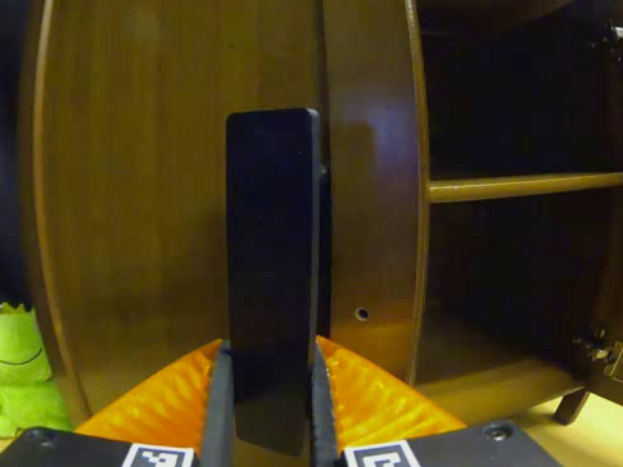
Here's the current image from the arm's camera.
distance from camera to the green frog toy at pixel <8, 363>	36.4 centimeters
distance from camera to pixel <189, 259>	21.8 centimeters
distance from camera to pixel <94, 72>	22.4 centimeters
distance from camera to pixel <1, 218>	66.1 centimeters
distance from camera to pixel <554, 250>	48.5 centimeters
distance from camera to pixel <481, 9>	44.4 centimeters
